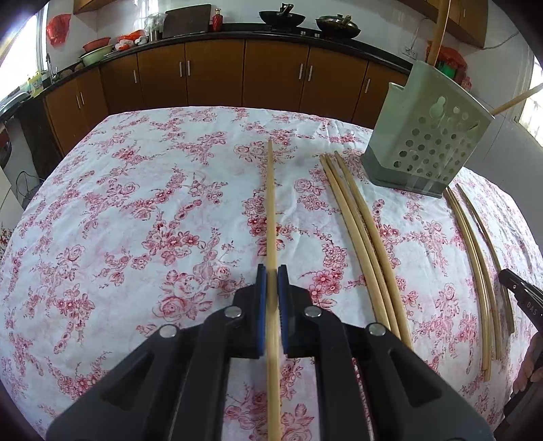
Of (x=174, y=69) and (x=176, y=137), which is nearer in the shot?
(x=176, y=137)

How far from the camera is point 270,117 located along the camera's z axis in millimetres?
269

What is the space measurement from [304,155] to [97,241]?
0.214 m

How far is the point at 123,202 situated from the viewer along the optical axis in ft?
0.489

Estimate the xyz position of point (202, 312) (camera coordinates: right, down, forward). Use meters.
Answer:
(-0.039, 0.052, 0.107)

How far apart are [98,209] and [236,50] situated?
1.222m

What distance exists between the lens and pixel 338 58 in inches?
35.11

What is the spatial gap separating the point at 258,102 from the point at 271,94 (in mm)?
99

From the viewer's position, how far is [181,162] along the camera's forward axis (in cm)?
18.8

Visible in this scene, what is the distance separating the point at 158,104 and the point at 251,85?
663 millimetres

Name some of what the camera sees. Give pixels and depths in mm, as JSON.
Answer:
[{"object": "grey-green perforated holder", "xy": [428, 142], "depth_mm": 152}, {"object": "floral tablecloth", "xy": [136, 221], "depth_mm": 140}, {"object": "bamboo chopstick", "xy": [270, 204], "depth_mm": 161}]

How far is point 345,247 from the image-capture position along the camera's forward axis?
5.77 inches

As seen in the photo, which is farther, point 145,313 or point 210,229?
point 210,229

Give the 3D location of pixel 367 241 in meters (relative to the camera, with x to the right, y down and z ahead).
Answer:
(0.074, 0.015, 0.147)

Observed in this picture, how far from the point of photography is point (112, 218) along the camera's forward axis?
13.8 cm

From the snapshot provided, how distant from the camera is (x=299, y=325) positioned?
0.072 meters

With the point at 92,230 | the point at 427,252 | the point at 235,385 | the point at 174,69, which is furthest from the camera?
the point at 174,69

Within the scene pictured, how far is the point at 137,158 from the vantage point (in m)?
0.189
